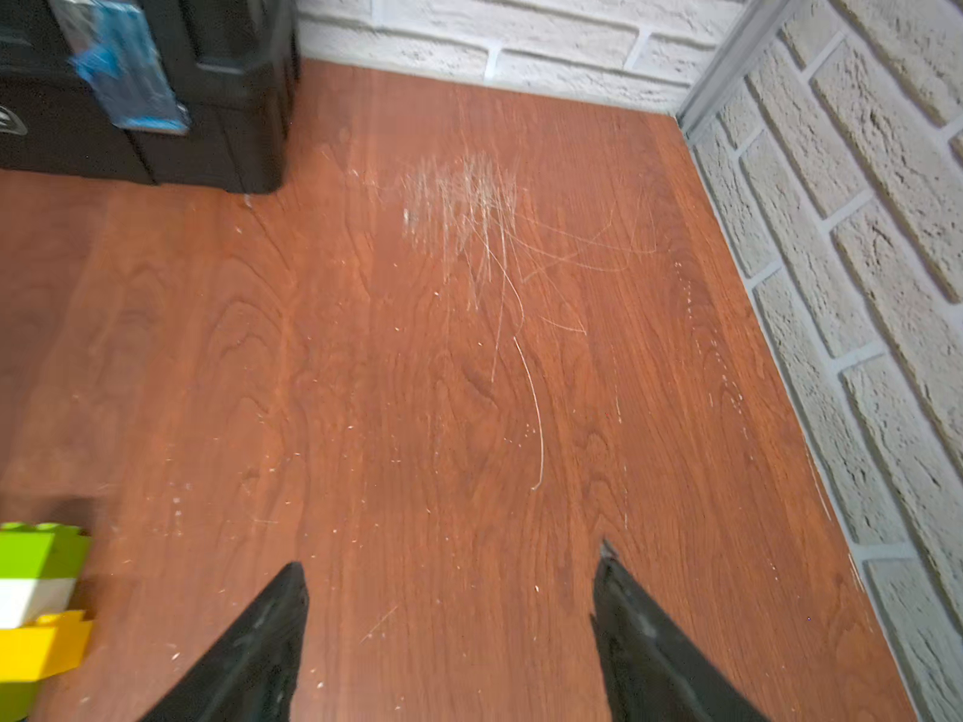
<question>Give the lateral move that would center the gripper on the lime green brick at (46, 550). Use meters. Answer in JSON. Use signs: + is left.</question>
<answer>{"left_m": 0.204}</answer>
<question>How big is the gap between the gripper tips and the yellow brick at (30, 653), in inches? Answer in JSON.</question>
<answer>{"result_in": 8.9}</answer>
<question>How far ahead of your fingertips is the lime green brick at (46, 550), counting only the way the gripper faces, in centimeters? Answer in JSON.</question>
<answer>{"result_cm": 7.3}</answer>
